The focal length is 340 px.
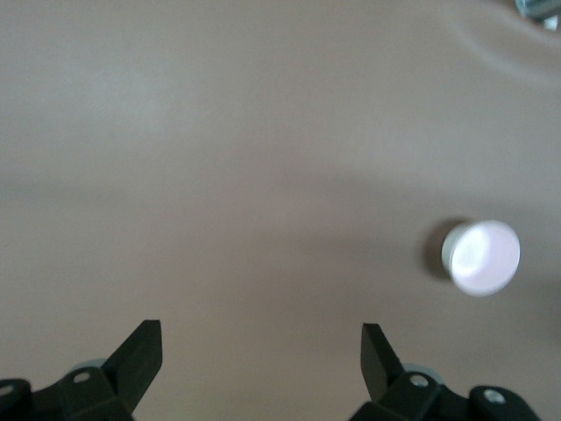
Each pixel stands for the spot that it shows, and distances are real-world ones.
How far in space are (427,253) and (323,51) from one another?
374 mm

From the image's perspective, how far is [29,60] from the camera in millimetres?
476

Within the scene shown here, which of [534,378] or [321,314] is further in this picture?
[534,378]

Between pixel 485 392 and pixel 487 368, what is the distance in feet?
2.239

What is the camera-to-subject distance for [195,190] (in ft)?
1.744

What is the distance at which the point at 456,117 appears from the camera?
548mm

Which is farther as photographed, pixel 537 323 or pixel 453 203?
pixel 537 323

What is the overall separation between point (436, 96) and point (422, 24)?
0.109 metres

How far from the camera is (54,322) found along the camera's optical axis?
55.2cm

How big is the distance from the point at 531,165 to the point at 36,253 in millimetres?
826

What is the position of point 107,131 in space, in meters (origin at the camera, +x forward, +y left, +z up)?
(0.503, 0.262, 0.124)

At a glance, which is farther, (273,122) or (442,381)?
(442,381)

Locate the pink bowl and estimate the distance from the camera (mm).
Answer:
(481,254), 582 mm

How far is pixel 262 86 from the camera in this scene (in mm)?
512

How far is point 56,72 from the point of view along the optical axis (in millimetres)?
482

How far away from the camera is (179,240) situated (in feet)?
1.785

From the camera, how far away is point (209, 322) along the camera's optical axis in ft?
1.889

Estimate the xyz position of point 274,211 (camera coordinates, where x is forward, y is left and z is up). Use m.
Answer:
(0.550, 0.014, 0.004)
